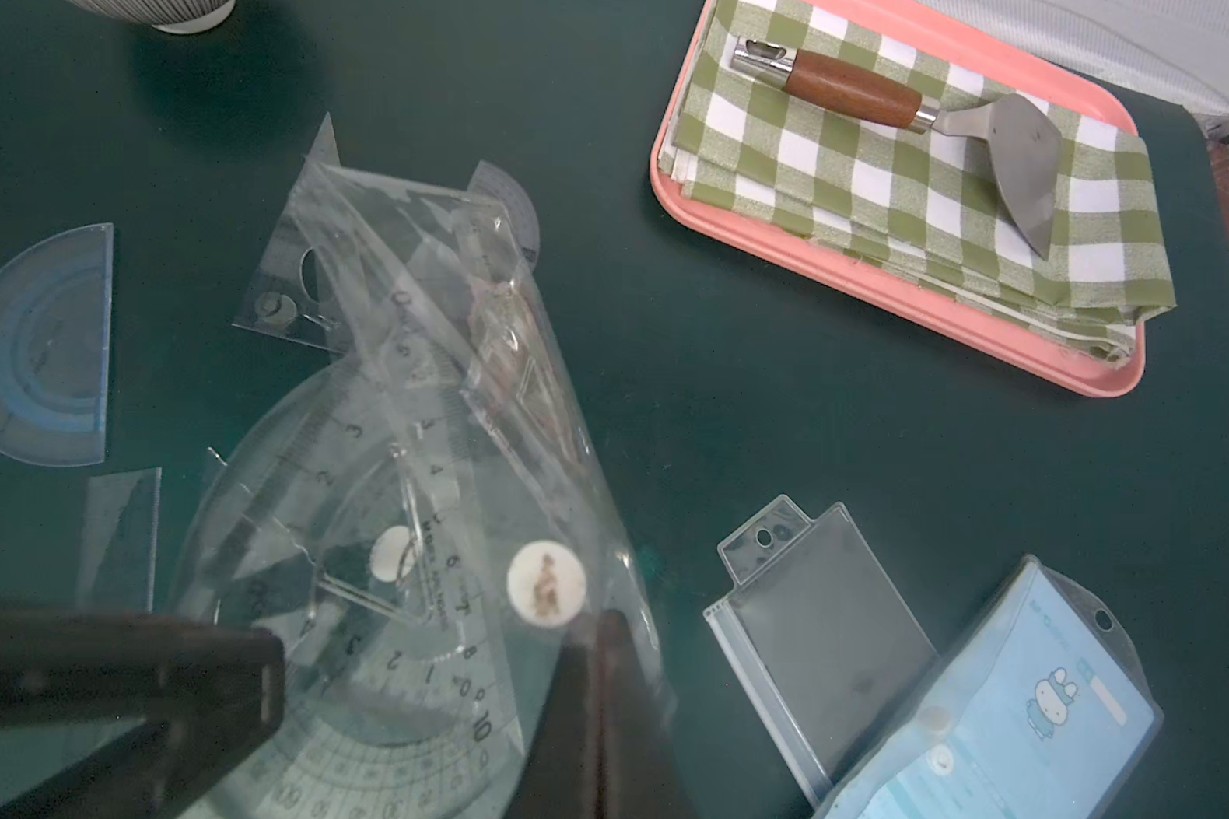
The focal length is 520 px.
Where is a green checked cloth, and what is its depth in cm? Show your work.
Pixel: (877, 200)
Edges: (691, 77), (1167, 263)
Span in pixels = √((1167 − 691)² + (263 − 77)²) = 511 px
Physical span ≈ 30.3 cm
Depth = focal length × physical span ÷ span in pixels = 520 × 30.3 ÷ 511 = 30.8 cm
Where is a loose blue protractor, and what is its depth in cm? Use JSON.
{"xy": [40, 357], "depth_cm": 22.8}
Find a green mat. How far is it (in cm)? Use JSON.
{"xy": [634, 94], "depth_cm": 32.6}
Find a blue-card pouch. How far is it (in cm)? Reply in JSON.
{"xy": [998, 715], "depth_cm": 24.2}
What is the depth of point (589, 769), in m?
0.064
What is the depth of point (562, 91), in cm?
31.7
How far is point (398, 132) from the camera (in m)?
0.290
